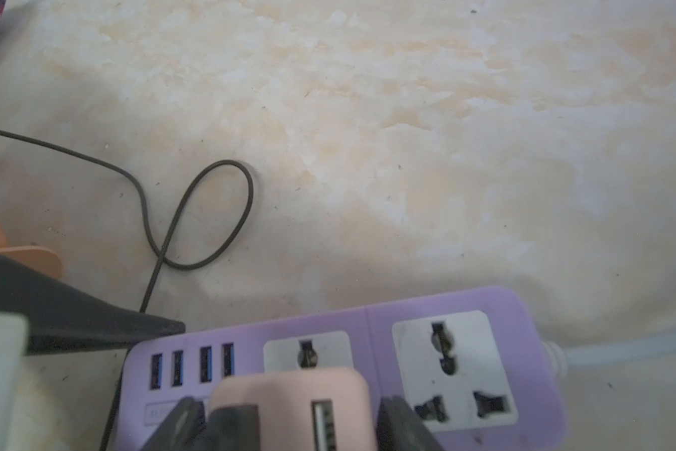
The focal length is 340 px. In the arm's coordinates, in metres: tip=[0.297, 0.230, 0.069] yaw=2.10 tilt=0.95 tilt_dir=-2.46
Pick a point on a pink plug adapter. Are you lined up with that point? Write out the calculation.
Pink plug adapter: pixel (317, 428)
Spot straight below the gripper: (292, 395)
Gap right in the image ≈ 0.009 m
Gap up in the image ≈ -0.006 m
Image right, in the arm's axes = (cos(yaw), sin(yaw)) = (cos(2.10), sin(2.10)) = (-0.505, 0.863)
Image up, in the arm's axes = (-sin(yaw), cos(yaw)) = (-0.863, -0.505)
Move = gap right * image right + gap up * image up = 0.009 * (-0.505, 0.863) + (-0.006) * (-0.863, -0.505) = (0.001, 0.011) m
Goal = tip + move = (0.297, 0.230) + (0.001, 0.011) = (0.298, 0.241) m
Distance to move = sqrt(0.001^2 + 0.011^2) = 0.011 m
Lined up (within 0.02 m)? 0.011 < 0.02, so yes
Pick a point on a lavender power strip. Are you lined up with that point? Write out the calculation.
Lavender power strip: pixel (474, 378)
Spot straight below the gripper: (292, 395)
Gap right in the image ≈ 0.054 m
Gap up in the image ≈ 0.005 m
Image right, in the arm's axes = (cos(yaw), sin(yaw)) = (cos(2.10), sin(2.10)) = (-0.505, 0.863)
Image up, in the arm's axes = (-sin(yaw), cos(yaw)) = (-0.863, -0.505)
Move = gap right * image right + gap up * image up = 0.054 * (-0.505, 0.863) + 0.005 * (-0.863, -0.505) = (-0.032, 0.044) m
Goal = tip + move = (0.297, 0.230) + (-0.032, 0.044) = (0.265, 0.274) m
Distance to move = sqrt((-0.032)^2 + 0.044^2) = 0.054 m
Lined up (within 0.02 m)? 0.054 >= 0.02, so no
